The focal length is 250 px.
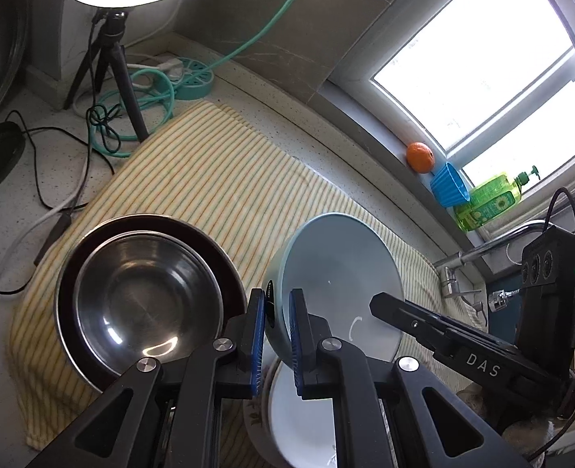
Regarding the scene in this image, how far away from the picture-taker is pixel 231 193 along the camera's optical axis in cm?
29.7

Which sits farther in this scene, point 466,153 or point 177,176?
point 466,153

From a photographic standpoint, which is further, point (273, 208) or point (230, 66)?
point (230, 66)

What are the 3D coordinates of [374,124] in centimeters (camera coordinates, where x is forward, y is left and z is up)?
(50.1, -19.7, 24.4)

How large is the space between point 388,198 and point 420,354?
1.169ft

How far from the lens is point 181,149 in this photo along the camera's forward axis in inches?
11.17

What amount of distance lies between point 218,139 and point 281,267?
0.875 feet

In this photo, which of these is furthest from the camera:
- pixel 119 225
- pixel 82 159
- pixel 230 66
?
pixel 230 66

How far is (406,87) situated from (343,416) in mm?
645

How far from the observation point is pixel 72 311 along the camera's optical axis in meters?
0.12

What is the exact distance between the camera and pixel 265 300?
0.12m

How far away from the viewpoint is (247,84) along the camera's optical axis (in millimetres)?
441

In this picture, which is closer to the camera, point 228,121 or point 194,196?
point 194,196

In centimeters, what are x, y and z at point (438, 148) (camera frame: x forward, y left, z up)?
(53.9, -39.5, 22.2)

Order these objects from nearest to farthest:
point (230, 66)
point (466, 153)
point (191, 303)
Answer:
point (191, 303), point (230, 66), point (466, 153)

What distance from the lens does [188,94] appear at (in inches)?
14.02

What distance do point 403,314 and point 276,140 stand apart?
0.38 metres

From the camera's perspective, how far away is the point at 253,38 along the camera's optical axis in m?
0.28

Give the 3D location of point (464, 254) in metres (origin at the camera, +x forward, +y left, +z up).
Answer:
(0.433, -0.375, -0.044)

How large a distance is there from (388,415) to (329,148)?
511 millimetres

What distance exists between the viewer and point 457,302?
1.607 feet

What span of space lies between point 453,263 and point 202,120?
0.54 meters

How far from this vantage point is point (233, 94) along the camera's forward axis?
43.5 cm
